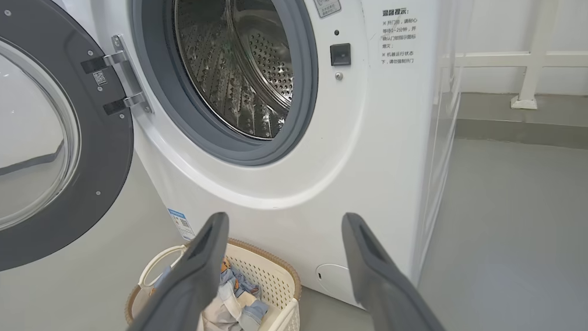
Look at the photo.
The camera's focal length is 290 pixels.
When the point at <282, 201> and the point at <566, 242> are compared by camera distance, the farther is the point at <566, 242>.
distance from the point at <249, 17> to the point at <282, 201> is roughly 42.1 cm
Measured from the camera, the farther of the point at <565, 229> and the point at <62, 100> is the point at <565, 229>.
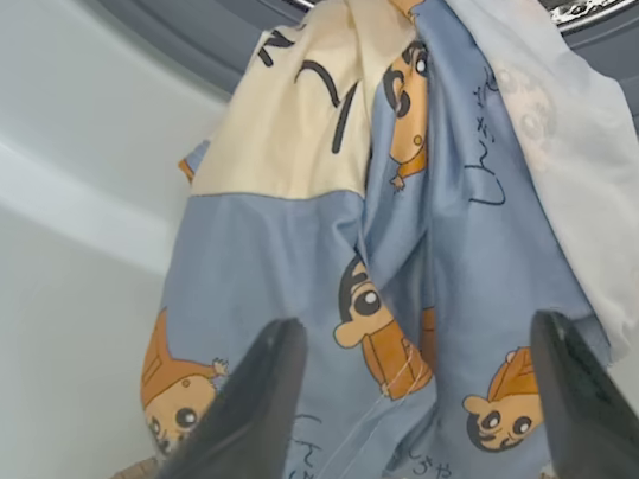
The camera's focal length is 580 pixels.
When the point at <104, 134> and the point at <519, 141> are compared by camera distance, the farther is the point at <104, 134>.
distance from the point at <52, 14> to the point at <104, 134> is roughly 4.4 cm
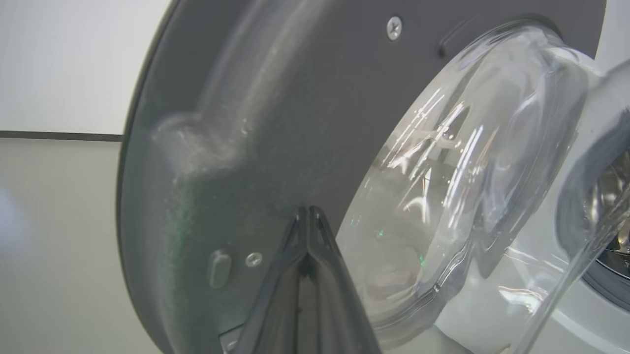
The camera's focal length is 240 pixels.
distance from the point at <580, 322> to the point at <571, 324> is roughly 1.4 cm
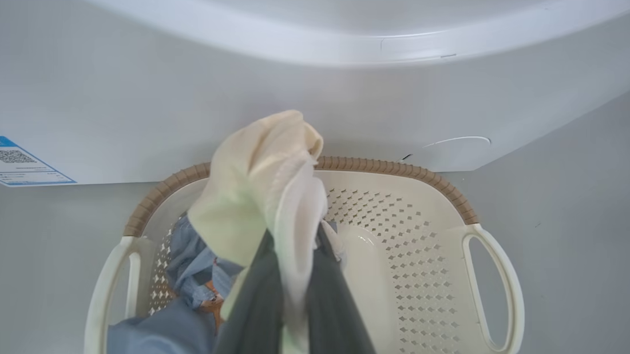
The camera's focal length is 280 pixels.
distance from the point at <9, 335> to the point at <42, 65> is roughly 28.1 cm
